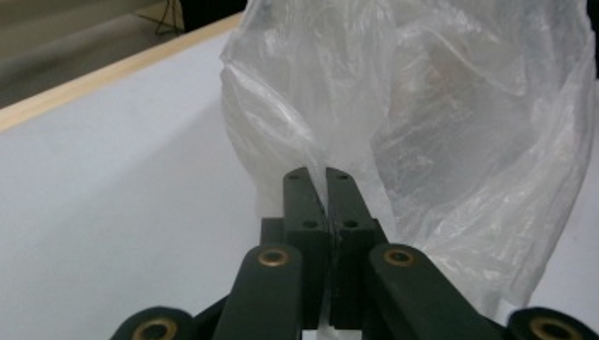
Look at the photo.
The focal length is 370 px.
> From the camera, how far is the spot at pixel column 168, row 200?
Around 29.0cm.
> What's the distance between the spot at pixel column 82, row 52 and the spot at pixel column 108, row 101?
Somewhere around 165.3cm.
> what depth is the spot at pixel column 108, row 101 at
It's about 37.8cm away.
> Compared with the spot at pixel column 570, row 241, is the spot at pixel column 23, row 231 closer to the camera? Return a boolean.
true
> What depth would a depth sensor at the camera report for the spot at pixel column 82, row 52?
That's 171.5cm.
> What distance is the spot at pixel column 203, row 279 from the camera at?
24.6cm or so.
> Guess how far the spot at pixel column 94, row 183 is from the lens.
Looks like 29.6cm.
